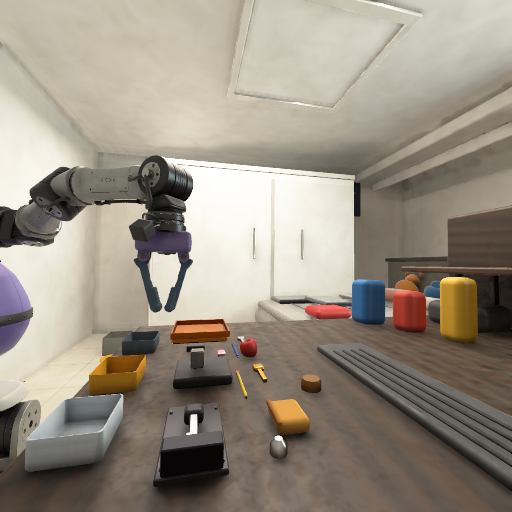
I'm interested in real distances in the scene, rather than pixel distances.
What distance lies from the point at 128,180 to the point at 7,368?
2999mm

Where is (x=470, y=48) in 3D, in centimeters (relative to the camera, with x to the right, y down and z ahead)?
(181.7, -175.7, 223.0)

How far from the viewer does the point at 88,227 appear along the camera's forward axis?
13.286 feet

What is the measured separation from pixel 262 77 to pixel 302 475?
119.21 inches

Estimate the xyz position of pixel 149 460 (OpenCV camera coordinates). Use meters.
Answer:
(-0.158, 0.304, 0.391)

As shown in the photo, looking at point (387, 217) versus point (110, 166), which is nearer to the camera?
point (110, 166)

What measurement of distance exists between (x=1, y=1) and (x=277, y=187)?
2.929m

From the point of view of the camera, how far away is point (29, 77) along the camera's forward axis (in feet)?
8.519

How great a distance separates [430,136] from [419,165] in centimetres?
70.1

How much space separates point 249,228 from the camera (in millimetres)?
3616

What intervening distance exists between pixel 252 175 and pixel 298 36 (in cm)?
171.1

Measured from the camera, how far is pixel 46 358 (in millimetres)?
2975

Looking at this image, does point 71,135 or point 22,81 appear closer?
point 22,81

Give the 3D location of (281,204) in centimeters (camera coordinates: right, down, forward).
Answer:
(36.1, -72.9, 372.6)

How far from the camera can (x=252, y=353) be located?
817 mm

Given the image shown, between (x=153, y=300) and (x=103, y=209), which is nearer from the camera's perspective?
(x=153, y=300)

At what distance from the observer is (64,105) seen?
3.097 meters

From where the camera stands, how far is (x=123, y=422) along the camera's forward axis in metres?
0.484

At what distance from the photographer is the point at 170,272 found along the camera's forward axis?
3.375 metres

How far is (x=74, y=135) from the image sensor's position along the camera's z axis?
3.547 meters

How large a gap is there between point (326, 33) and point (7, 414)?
9.558 ft

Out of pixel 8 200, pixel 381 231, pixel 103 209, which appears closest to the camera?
pixel 8 200

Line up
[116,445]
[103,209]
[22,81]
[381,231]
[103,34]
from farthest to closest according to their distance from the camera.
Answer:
1. [381,231]
2. [103,209]
3. [22,81]
4. [103,34]
5. [116,445]
